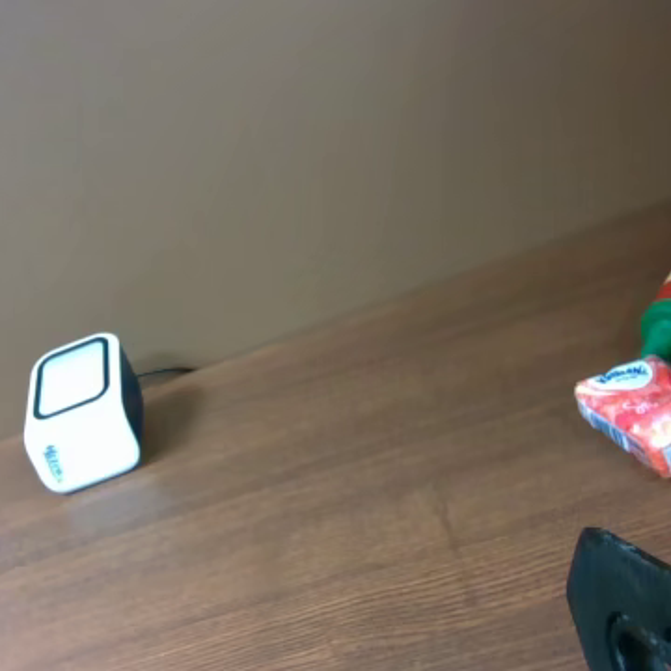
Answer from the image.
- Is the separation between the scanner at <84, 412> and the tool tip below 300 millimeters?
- nope
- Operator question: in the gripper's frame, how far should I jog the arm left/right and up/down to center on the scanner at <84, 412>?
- 163 millimeters left, 197 millimeters down
